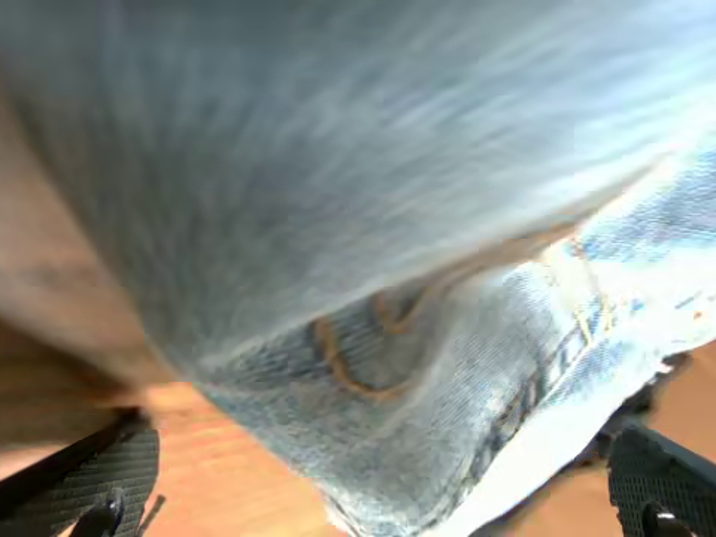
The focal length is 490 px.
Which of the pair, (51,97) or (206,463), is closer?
(51,97)

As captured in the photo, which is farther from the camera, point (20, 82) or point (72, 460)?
point (72, 460)

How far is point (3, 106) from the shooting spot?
51mm

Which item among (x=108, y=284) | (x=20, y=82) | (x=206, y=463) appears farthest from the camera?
(x=206, y=463)

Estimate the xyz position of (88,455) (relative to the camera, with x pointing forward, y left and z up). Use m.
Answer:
(0.077, 0.042, -0.029)

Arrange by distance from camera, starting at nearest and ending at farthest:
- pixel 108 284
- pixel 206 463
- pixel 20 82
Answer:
1. pixel 20 82
2. pixel 108 284
3. pixel 206 463

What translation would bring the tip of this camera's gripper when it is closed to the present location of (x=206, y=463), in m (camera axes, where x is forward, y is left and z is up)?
(0.032, 0.043, -0.016)

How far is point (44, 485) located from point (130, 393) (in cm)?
2.4

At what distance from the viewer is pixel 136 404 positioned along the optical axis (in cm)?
9.5

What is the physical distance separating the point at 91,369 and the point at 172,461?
4.5cm

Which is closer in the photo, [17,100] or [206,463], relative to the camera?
[17,100]

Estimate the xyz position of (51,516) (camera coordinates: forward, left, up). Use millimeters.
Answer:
(69, 43, -35)

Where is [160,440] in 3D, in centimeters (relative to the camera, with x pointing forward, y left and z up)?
(10.7, 4.3, -3.7)

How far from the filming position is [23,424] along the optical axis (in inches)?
3.21

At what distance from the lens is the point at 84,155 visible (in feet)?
0.189

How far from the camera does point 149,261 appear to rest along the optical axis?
7.2cm

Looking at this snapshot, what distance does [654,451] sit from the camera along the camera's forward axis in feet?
0.258

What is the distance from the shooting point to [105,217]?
6.5cm

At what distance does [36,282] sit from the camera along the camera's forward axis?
0.066 m

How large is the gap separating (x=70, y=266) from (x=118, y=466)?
3.9 centimetres

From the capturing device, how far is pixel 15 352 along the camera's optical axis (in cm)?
7.1

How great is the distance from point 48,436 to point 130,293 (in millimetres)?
34

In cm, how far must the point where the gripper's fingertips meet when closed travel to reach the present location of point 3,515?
5.9

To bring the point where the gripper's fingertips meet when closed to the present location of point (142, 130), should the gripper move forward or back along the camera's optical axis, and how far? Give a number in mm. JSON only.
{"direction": "back", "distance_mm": 37}
